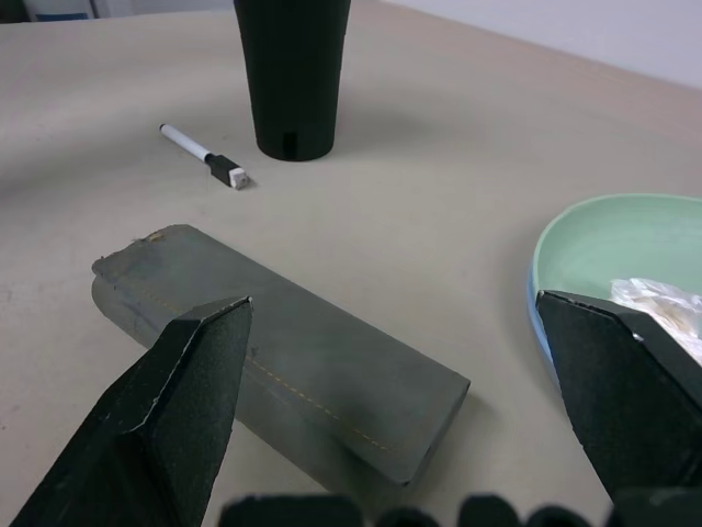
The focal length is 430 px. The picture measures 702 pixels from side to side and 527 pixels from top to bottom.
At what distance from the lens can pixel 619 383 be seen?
0.073 metres

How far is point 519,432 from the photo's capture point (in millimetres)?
160

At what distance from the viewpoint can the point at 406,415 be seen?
13.8cm

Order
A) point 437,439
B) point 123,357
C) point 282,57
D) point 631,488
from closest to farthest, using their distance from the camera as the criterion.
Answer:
point 631,488 < point 437,439 < point 123,357 < point 282,57

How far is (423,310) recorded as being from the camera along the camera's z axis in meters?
0.207

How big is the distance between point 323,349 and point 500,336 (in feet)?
0.281

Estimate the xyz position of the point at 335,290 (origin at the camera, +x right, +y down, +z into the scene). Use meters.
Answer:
(-0.005, 0.014, 0.217)

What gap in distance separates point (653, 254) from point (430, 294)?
0.422ft

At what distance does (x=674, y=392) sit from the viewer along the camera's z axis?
0.063m

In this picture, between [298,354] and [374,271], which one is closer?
[298,354]

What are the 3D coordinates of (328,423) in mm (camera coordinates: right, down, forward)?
(-5, 50, 135)

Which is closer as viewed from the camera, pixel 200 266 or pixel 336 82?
pixel 200 266

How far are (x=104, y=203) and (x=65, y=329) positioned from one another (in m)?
0.102

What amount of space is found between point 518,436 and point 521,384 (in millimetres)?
23

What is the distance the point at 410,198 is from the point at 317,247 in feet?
0.261

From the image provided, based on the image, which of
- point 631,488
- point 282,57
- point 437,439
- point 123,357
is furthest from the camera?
point 282,57

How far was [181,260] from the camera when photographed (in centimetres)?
19.5

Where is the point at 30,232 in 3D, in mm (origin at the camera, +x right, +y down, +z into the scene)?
(-177, -17, 240)

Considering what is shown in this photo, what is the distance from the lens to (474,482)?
0.146 meters

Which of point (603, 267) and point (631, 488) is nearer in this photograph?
point (631, 488)

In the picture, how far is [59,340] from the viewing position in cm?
18.4

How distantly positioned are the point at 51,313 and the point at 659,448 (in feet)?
0.738

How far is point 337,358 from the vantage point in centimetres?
15.6
